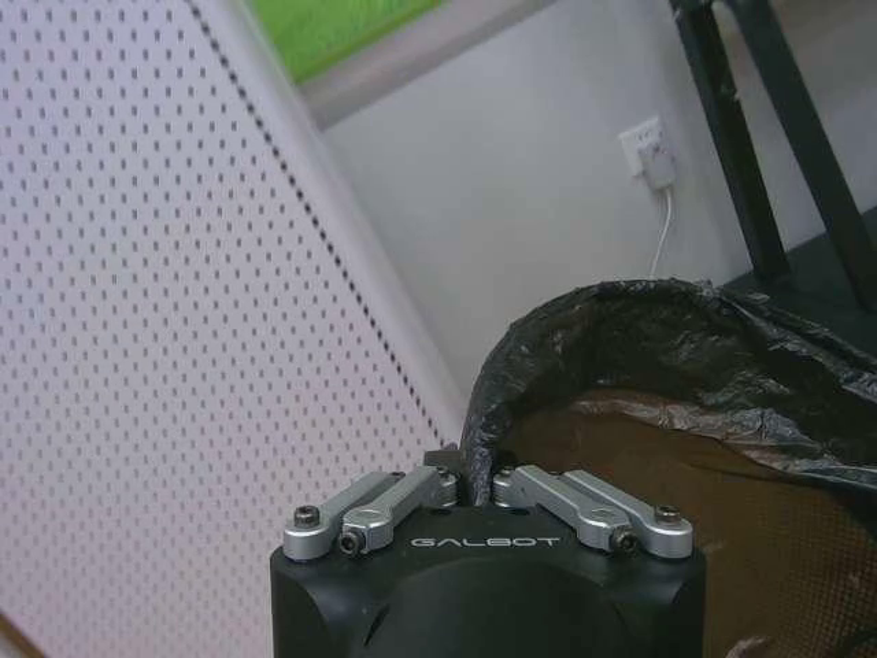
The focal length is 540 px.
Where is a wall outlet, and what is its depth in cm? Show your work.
Location: (647, 133)
Endpoints: (624, 154), (665, 139)
Size in pixels = sqrt((665 - 624)^2 + (154 - 139)^2) = 44 px
Physical size: about 7.6 cm
Distance = focal length * physical size / size in pixels = 540 * 7.6 / 44 = 93.3 cm
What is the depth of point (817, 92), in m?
0.994
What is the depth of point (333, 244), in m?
0.515
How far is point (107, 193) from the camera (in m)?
0.476
